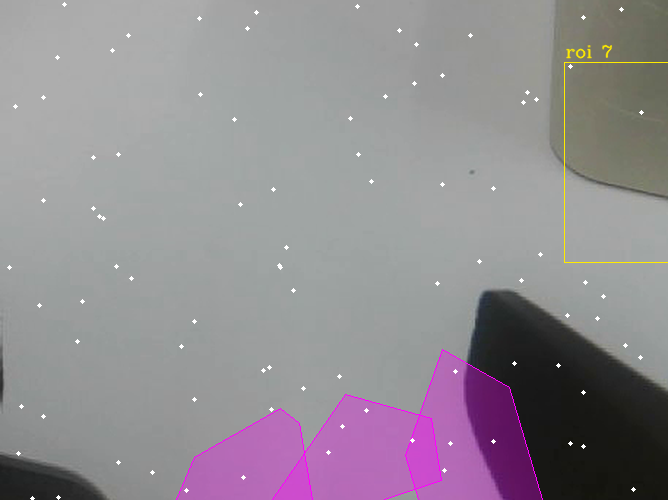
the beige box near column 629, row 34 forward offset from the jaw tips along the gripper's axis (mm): 260
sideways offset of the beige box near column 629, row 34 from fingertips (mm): 202 right
